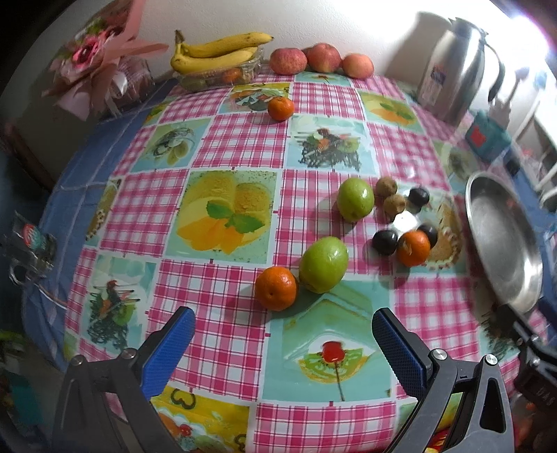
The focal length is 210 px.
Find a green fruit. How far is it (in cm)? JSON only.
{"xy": [323, 263], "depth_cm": 16.6}
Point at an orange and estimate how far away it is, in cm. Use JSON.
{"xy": [275, 283], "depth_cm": 16.5}
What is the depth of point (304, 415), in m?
0.137
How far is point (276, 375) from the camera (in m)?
0.157
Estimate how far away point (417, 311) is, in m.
0.179
